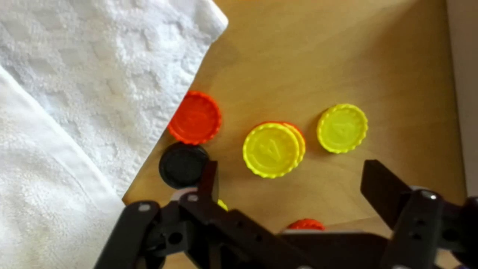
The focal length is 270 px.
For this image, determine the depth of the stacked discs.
155 mm
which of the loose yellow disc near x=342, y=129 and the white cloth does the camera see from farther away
the loose yellow disc
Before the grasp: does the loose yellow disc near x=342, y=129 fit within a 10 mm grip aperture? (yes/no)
no
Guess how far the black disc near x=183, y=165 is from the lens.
169 mm
